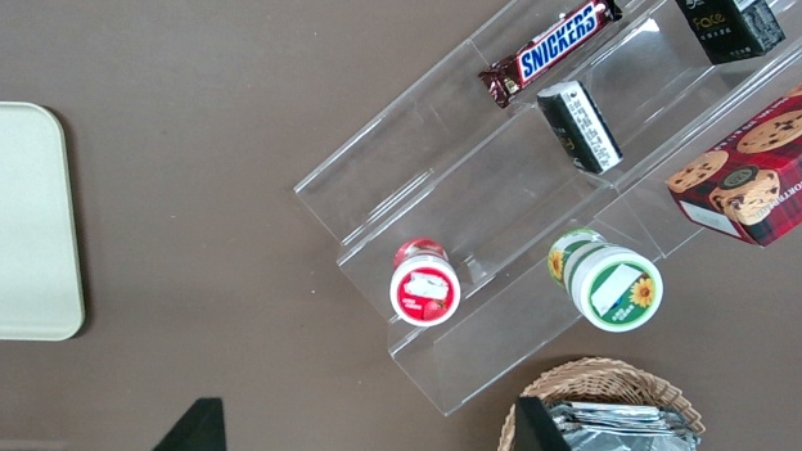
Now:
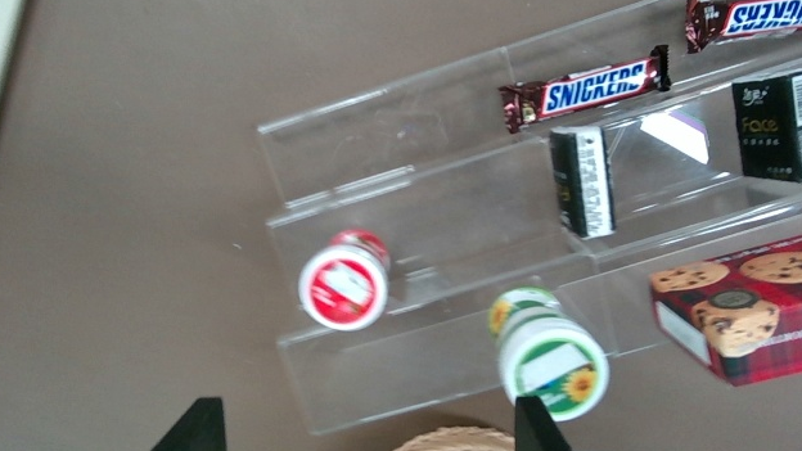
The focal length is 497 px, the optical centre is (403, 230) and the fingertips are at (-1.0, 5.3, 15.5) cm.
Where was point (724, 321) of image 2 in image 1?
[737, 199]
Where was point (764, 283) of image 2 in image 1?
[759, 154]
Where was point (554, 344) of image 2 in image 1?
[610, 269]
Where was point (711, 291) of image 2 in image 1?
[719, 177]
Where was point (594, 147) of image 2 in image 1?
[578, 98]
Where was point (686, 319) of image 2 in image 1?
[708, 207]
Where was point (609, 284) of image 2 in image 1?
[635, 200]
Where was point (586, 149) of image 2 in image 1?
[573, 102]
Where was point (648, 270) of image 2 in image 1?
[663, 177]
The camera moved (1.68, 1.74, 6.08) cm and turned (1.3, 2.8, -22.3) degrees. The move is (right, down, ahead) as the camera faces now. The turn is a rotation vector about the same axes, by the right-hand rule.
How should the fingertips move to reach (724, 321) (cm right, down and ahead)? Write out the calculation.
Same point in image 1: (737, 199)
Lens distortion: small
With the camera's turn undone = (737, 199) rotated by (-1.3, -2.8, 22.3) degrees = (689, 332)
Shift in x = 689 - 724 = -35 px
Pixels from centre = 689 - 403 = 286 px
Depth = (focal length * move right - pixels from centre * move ahead) / shift = (497 * 1.68 - 286 * 6.08) / (-35) = (834.96 - 1738.88) / (-35) = -903.92 / (-35) = 25.8 cm
Right of the camera ≈ 16.8 cm
Down from the camera ≈ 4.8 cm
Offset = (right, down, depth) - fingertips = (16.8, 4.8, 25.8) - (-1.0, 5.3, 15.5) = (17.8, -0.5, 10.3) cm
Would the fingertips close on that exact spot? no
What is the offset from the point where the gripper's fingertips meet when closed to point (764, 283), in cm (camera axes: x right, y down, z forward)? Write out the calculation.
Same point in image 1: (759, 154)
Lens distortion: small
With the camera's turn undone = (759, 154) rotated by (-1.3, -2.8, 22.3) degrees = (724, 299)
Shift in x = 724 - 764 = -40 px
Pixels from centre = 724 - 403 = 321 px
Depth = (focal length * move right - pixels from centre * move ahead) / shift = (497 * 1.68 - 321 * 6.08) / (-40) = (834.96 - 1951.68) / (-40) = -1116.72 / (-40) = 27.9 cm
Right of the camera ≈ 20.5 cm
Down from the camera ≈ 3.0 cm
Offset = (right, down, depth) - fingertips = (20.5, 3.0, 27.9) - (-1.0, 5.3, 15.5) = (21.5, -2.3, 12.4) cm
Would the fingertips close on that exact spot? no
